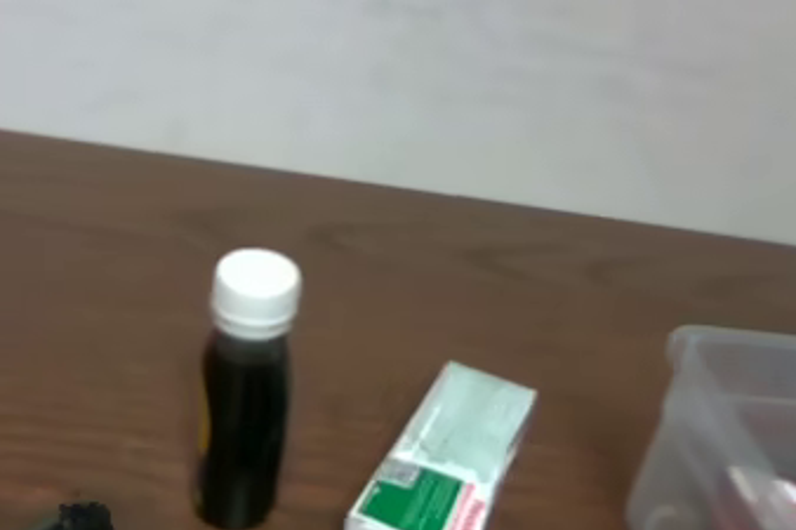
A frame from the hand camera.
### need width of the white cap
It's about 2.9 cm across.

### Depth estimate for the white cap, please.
It's 26.2 cm away.

